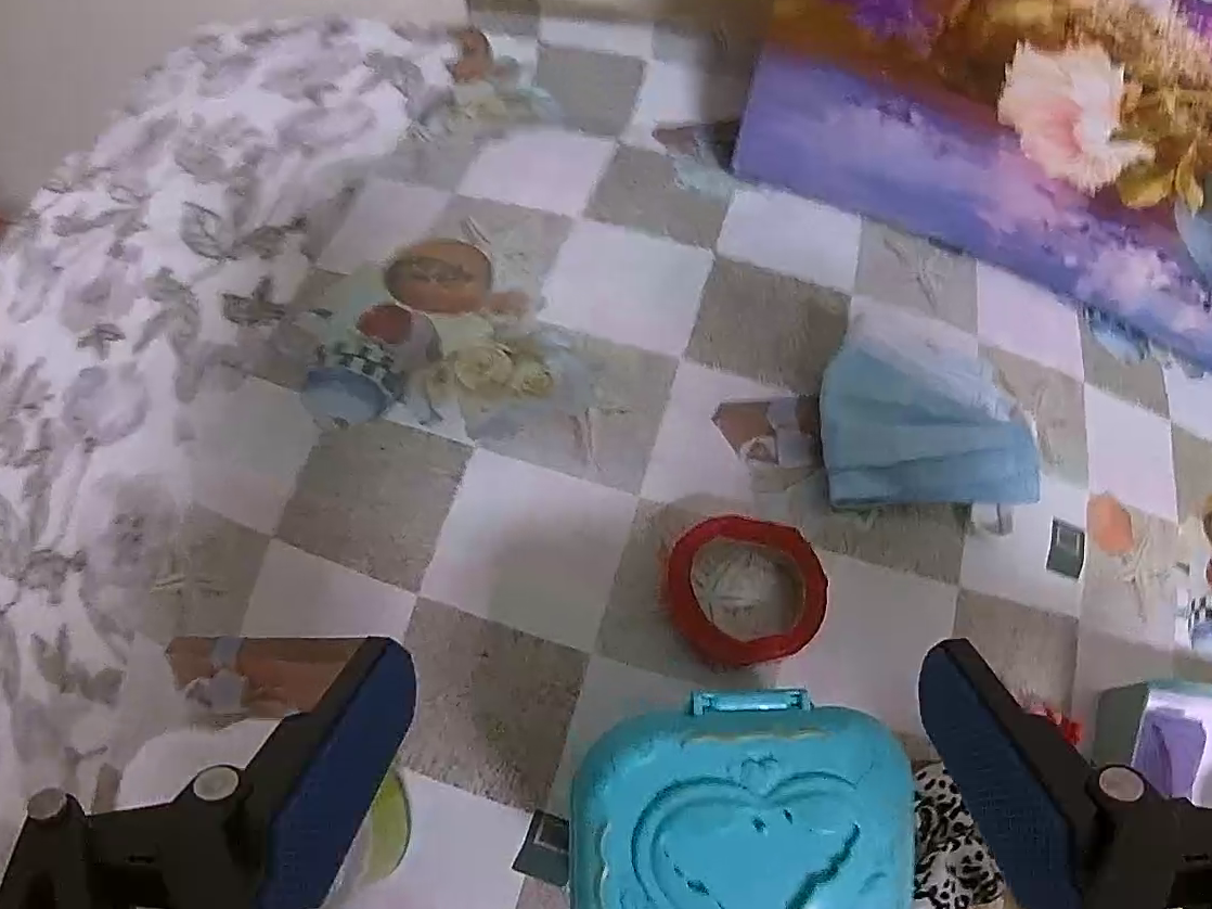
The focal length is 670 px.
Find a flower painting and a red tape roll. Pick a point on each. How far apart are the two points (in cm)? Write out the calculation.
Flower painting: pixel (1150, 13), depth ≈ 18.6 cm
Red tape roll: pixel (722, 649), depth ≈ 21.8 cm
Offset across the image ≈ 33.3 cm
Depth offset = 21.8 - 18.6 = 3.2 cm
Straight-line distance = √(offset across the image² + depth offset²) = √(33.3² + 3.2²) = 33.5 cm
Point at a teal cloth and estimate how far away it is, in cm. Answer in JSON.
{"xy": [910, 434], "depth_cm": 24.3}
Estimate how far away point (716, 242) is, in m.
0.302
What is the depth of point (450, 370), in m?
0.264
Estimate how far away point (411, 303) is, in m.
0.275
